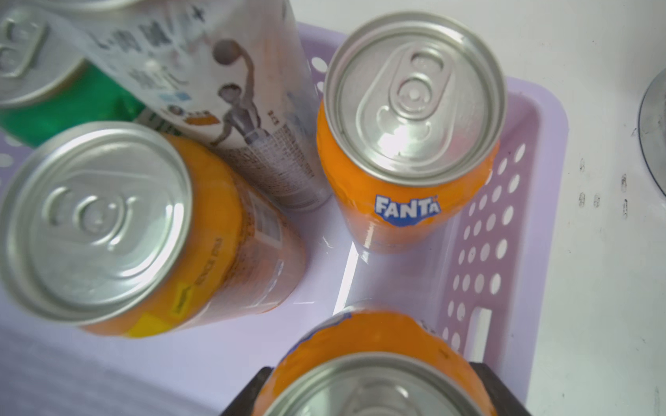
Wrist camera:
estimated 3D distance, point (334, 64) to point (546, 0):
0.267 m
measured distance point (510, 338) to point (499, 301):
0.015 m
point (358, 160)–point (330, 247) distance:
0.120 m
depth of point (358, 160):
0.076 m
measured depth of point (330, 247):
0.189 m
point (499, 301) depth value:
0.104 m
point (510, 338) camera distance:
0.093 m
